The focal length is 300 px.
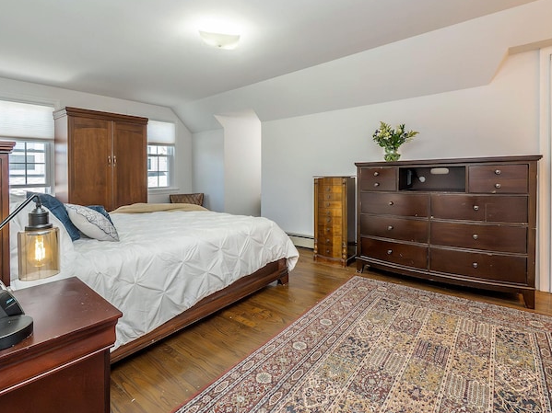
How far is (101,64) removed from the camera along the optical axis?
3.52 m

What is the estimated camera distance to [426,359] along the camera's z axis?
181 centimetres

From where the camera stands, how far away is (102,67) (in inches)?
142

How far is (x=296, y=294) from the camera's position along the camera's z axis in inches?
113

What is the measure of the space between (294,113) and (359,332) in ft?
11.6

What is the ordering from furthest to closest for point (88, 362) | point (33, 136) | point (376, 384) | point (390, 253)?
point (33, 136) → point (390, 253) → point (376, 384) → point (88, 362)

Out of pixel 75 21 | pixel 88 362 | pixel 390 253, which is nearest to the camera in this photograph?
pixel 88 362

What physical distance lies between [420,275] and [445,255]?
31cm

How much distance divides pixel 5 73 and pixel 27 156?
107 cm

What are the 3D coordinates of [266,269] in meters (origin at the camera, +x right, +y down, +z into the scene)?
(-0.09, 0.62, 2.93)

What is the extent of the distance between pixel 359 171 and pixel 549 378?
230 cm

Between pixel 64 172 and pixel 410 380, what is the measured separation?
452 cm

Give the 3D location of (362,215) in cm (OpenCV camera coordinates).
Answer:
(100, 11, 344)

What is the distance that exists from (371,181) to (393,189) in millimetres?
248

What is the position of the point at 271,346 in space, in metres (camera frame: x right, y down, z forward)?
(-0.03, 0.92, 1.96)

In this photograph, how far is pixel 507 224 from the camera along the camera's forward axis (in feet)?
8.51

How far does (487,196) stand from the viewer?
267 centimetres

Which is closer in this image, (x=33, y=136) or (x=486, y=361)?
(x=486, y=361)

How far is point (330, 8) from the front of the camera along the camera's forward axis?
2.39 metres

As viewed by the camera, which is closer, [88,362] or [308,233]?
[88,362]

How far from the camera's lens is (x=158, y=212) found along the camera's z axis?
11.8 ft

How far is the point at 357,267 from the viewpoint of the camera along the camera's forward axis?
3541mm

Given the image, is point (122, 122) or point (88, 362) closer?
point (88, 362)
